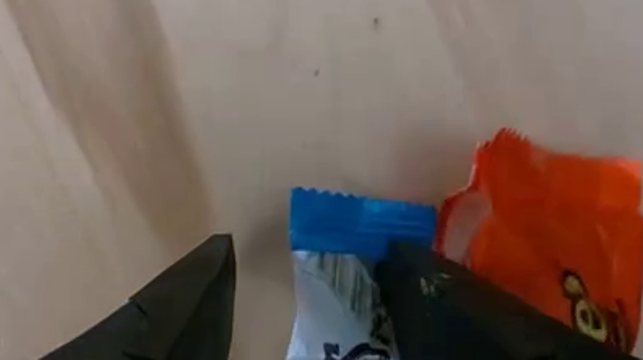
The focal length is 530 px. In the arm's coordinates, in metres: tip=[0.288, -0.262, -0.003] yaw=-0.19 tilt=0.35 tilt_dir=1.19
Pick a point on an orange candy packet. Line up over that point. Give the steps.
Orange candy packet: at (544, 224)
Where the gripper would land: (316, 262)
Offset right in the image ~ 0.044 m
Offset up in the image ~ 0.008 m
Image right, in the arm's axes = (cos(yaw), sin(yaw)) = (cos(-0.19), sin(-0.19)) = (0.982, -0.189)
Image up, in the arm's axes = (-sin(yaw), cos(yaw)) = (0.189, 0.982)
Move = offset right * image right + offset up * image up = 0.044 * (0.982, -0.189) + 0.008 * (0.189, 0.982) = (0.045, 0.000) m
New position = tip + move = (0.288, -0.262) + (0.045, 0.000) = (0.333, -0.262) m
Distance to move = sqrt(0.045**2 + 0.000**2) = 0.045 m
Lined up before moving (within 0.02 m)? 0.045 >= 0.02, so no
